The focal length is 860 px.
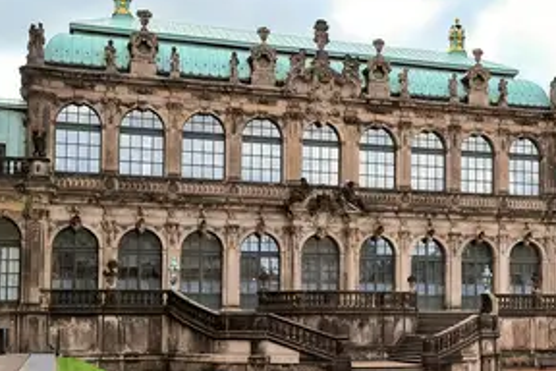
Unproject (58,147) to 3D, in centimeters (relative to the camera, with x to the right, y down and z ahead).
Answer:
(-1206, -202, 4981)

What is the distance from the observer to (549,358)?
4563cm

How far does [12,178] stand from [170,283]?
32.2 ft

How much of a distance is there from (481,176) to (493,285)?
283 inches

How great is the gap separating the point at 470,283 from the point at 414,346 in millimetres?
13316

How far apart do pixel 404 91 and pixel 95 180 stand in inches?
767

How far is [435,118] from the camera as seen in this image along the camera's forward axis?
5450 cm

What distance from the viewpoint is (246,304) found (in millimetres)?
49692

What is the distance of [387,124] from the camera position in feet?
176

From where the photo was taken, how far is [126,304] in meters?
41.2

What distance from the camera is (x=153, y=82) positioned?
50680 millimetres

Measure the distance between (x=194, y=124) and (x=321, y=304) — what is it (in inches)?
578

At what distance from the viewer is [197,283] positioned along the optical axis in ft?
162

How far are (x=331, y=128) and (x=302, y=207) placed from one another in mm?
5681

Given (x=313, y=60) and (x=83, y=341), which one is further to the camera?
(x=313, y=60)

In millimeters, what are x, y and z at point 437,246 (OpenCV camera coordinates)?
(9935, 3771, 52859)

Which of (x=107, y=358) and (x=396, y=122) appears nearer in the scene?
(x=107, y=358)

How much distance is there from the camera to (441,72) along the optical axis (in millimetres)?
57605

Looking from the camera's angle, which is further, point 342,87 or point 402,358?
point 342,87

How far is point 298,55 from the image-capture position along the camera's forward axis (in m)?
53.1

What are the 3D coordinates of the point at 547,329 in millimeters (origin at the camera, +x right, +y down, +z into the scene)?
(14886, 7928, 45916)
